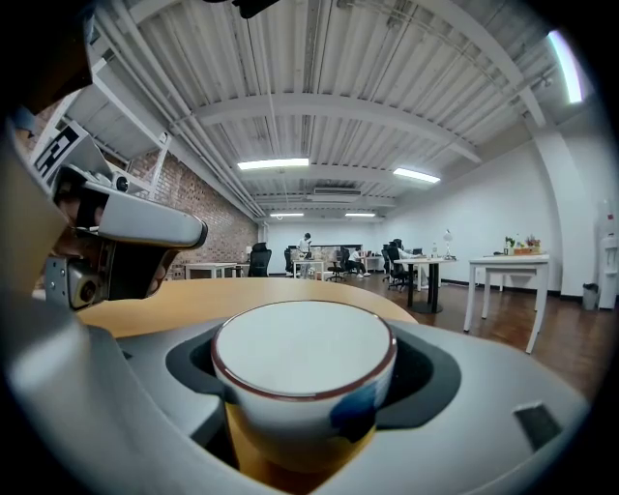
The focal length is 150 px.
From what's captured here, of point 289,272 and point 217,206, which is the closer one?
point 217,206

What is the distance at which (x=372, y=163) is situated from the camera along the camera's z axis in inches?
112.56

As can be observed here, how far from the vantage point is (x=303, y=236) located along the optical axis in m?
4.90

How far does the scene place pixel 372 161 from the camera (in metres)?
2.79

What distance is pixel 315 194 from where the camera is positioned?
3776 mm

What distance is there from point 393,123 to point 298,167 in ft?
6.59

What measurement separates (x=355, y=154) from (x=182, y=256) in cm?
359.5

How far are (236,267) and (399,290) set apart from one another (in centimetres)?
334.5

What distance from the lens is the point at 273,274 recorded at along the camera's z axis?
192.38 inches

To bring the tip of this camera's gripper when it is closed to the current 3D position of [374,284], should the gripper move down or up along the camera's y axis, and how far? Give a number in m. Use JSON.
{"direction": "down", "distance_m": 0.911}

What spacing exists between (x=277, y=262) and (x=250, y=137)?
3.72 meters

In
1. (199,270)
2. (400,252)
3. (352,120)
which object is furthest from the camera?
(400,252)

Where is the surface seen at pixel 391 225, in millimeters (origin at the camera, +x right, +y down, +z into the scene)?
(2757, -725, 4550)

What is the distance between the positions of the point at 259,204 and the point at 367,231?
3.67 metres

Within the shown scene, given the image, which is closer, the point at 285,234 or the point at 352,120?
the point at 352,120

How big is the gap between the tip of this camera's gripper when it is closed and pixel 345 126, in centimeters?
273.2

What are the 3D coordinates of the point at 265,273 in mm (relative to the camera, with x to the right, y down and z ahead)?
(-744, 437, 2370)

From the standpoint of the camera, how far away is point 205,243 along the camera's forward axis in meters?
2.44

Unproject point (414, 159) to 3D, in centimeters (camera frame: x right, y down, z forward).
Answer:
(226.9, -191.4, 248.3)

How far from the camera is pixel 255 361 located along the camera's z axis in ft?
0.24

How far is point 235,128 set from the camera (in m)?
1.79

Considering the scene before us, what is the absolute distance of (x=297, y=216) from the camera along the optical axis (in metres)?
4.87

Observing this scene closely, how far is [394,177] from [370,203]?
142.5 centimetres

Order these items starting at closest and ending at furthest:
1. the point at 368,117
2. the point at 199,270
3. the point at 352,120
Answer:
the point at 368,117 → the point at 352,120 → the point at 199,270

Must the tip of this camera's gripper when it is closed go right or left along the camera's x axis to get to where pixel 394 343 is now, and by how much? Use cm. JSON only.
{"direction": "right", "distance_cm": 6.1}

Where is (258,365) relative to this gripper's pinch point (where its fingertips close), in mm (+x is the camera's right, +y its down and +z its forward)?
(-24, 19, -35)

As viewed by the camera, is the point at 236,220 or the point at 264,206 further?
the point at 264,206
